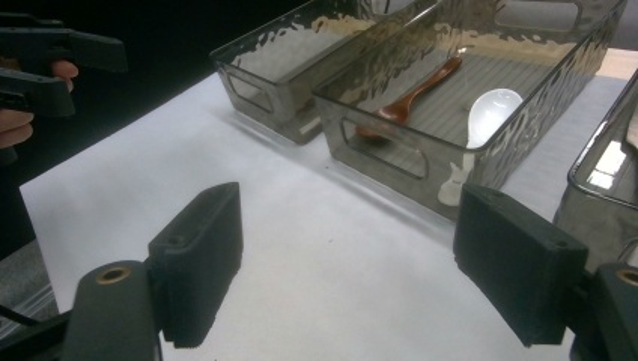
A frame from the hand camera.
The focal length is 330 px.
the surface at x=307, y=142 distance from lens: 35.8 centimeters
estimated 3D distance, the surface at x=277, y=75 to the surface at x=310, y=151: 18.4 centimeters
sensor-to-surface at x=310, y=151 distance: 34.6 centimeters
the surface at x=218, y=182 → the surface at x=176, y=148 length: 10.7 centimeters
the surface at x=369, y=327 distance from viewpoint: 20.9 centimeters
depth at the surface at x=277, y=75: 47.5 centimeters
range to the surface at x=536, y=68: 35.3 centimeters
